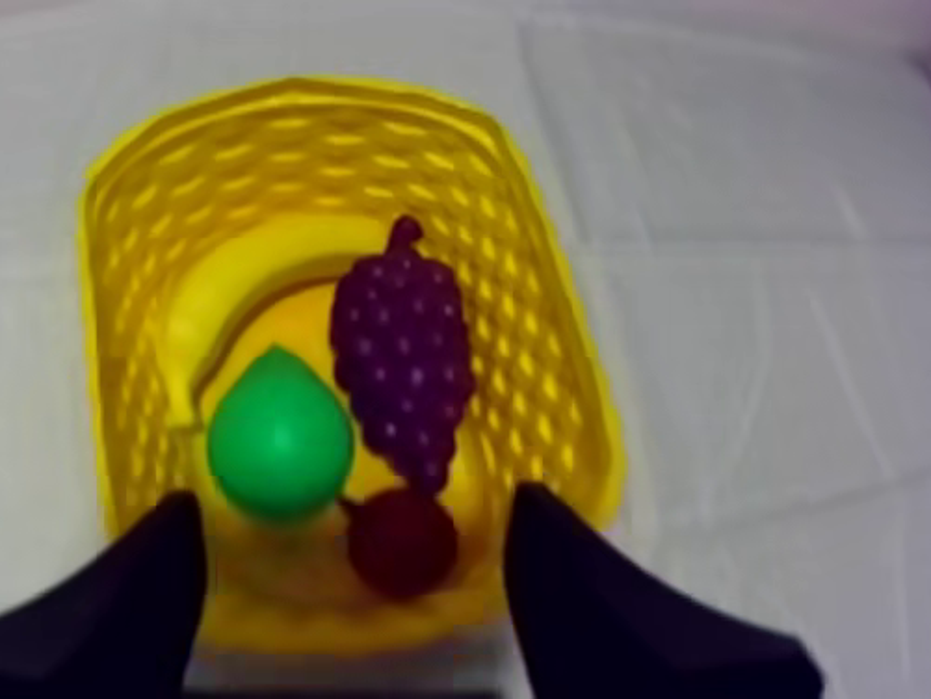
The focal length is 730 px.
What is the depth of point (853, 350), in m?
0.40
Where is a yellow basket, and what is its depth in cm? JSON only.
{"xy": [119, 335], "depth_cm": 25.2}
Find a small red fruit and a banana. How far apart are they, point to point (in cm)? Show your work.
Small red fruit: at (404, 540), depth ≈ 27.4 cm
Banana: at (227, 309), depth ≈ 31.4 cm
Gap in the image plane ≈ 11.9 cm
Depth gap = 31.4 - 27.4 = 4.0 cm
Straight-line distance = sqrt(gap in the image plane^2 + depth gap^2) = sqrt(11.9^2 + 4.0^2) = 12.6 cm
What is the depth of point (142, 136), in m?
0.26
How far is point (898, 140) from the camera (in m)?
0.49
